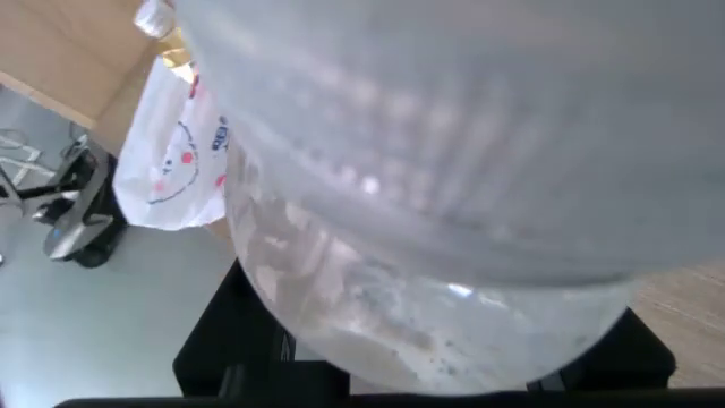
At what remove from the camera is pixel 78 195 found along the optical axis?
1.667 meters

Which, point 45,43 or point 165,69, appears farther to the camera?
point 45,43

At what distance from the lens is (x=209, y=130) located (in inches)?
16.86

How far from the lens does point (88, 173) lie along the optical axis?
5.610ft

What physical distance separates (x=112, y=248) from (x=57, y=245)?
0.204 m

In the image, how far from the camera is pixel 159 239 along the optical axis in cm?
164.0

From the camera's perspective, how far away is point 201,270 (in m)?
1.466

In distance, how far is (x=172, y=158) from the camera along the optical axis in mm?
416

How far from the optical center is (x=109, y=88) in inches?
30.99

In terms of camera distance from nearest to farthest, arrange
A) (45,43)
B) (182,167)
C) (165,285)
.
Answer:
(182,167) < (45,43) < (165,285)

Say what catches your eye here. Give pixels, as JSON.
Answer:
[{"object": "bottle", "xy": [431, 169]}]

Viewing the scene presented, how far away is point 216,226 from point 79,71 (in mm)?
551

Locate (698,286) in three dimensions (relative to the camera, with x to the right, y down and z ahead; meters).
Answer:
(0.223, 0.056, 0.244)

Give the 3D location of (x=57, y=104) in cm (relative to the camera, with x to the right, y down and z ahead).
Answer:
(-60.6, -19.4, 73.0)

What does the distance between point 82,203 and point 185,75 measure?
157.0cm

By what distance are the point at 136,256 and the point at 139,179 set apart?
1393mm

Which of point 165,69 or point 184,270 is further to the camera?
point 184,270

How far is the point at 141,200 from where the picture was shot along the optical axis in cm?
47.0
